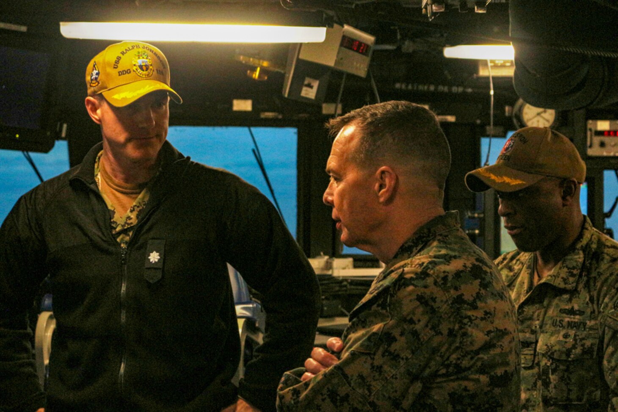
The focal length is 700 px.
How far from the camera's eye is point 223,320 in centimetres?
200

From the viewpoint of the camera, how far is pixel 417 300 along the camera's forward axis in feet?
3.85

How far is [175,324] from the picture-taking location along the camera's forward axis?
187cm

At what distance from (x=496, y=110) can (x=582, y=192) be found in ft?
3.39

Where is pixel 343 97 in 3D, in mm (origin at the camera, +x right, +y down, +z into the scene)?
(272, -857, 5535)

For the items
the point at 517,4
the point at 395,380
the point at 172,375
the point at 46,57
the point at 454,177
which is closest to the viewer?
the point at 395,380

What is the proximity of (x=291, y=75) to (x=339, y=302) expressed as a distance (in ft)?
4.66

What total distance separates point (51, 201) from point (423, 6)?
1.26 meters

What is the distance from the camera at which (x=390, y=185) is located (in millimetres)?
1320

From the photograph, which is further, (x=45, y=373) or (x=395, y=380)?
(x=45, y=373)

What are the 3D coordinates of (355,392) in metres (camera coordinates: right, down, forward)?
(0.08, 0.31, 1.17)

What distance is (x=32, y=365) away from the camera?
2078 mm

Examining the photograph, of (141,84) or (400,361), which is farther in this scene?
(141,84)

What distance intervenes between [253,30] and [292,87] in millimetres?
1191

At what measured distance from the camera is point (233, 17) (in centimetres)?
310

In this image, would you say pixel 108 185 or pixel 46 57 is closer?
pixel 108 185

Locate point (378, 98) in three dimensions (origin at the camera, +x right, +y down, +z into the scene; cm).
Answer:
(39, -60, 395)

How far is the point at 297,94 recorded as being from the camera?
14.5 feet

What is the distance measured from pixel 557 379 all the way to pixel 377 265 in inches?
143

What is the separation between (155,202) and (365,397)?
99 cm

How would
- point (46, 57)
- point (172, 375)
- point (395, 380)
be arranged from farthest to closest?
1. point (46, 57)
2. point (172, 375)
3. point (395, 380)

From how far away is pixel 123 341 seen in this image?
6.06 feet

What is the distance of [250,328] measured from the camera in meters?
3.71
